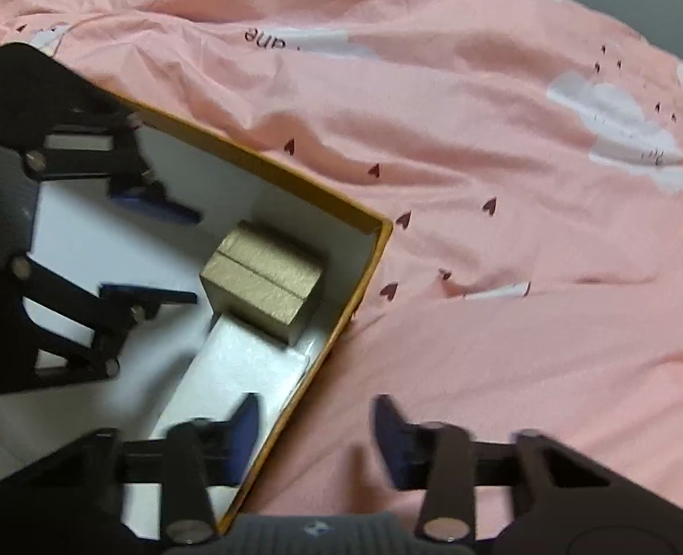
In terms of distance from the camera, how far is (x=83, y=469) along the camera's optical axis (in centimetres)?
7.0

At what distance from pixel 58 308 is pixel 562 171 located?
0.396 m

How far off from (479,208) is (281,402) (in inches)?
7.93

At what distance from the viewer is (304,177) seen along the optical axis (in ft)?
0.645

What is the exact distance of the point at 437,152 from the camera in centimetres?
33.6

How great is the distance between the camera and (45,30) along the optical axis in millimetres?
342

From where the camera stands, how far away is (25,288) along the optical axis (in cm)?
12.5

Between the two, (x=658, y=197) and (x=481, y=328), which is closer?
(x=481, y=328)

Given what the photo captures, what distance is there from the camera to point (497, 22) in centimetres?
39.7

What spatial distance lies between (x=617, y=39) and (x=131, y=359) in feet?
3.075

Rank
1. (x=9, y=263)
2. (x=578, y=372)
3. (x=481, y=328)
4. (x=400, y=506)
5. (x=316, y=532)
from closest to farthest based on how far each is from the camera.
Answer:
(x=316, y=532)
(x=9, y=263)
(x=400, y=506)
(x=578, y=372)
(x=481, y=328)

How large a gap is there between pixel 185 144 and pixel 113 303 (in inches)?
3.84

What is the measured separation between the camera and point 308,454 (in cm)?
21.2

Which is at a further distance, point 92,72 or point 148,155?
point 92,72

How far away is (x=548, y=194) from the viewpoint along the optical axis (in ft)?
1.134

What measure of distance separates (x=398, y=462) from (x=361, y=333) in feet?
0.572

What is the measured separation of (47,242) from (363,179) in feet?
0.830

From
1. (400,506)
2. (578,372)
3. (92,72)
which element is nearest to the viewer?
(400,506)

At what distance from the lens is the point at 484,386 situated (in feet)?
0.640

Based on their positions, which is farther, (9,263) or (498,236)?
(498,236)

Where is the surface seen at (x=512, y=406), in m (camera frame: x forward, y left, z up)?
(0.185, -0.079, -0.058)

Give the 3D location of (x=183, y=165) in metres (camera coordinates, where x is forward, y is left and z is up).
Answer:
(0.234, 0.090, 0.065)

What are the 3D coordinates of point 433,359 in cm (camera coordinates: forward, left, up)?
(22.4, -4.8, -4.3)
